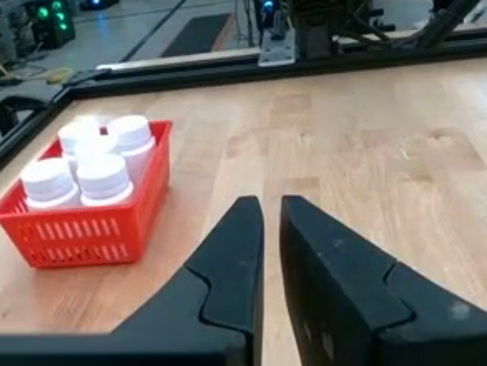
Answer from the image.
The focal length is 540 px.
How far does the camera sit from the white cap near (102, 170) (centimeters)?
38.9 cm
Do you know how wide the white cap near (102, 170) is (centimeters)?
3.4 cm
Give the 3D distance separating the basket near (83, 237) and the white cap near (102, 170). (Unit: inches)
2.0 in
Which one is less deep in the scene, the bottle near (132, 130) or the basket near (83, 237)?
the basket
